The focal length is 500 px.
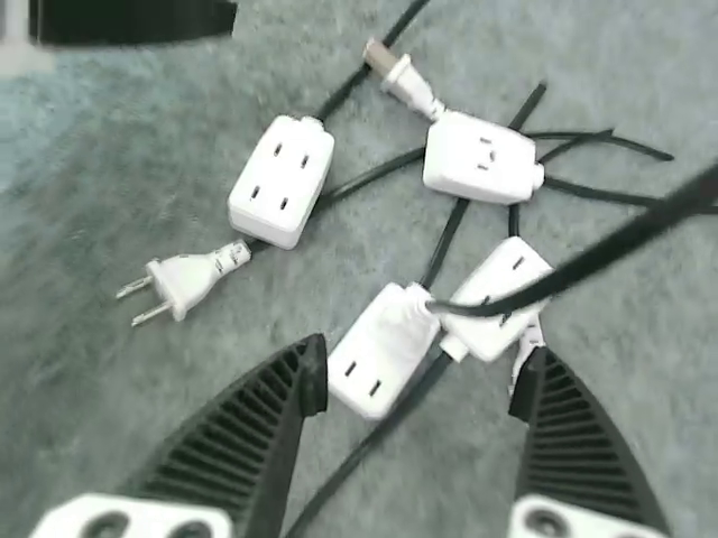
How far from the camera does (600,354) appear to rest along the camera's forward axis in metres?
0.243

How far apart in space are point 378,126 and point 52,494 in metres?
0.203

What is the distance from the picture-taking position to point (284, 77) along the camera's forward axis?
0.239m

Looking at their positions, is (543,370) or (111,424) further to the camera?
(111,424)

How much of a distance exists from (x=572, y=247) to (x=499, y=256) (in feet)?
0.190

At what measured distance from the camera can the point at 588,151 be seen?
26.6 centimetres

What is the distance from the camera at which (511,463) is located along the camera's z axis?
0.730ft

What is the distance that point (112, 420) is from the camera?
7.63 inches

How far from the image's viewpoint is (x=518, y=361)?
22.7cm

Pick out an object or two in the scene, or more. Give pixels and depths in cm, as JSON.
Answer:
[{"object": "loose plug", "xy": [185, 281], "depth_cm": 19.8}]

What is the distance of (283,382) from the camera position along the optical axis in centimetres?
11.3

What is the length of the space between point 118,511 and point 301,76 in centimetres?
21.1

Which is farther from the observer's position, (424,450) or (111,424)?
(424,450)

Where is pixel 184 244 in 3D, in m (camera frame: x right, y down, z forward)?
(-0.078, -0.010, 0.213)

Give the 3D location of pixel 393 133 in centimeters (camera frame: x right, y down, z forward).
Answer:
(1.1, -6.6, 24.4)

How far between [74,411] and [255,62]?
168 millimetres

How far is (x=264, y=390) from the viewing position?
0.108m

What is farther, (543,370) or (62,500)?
(62,500)
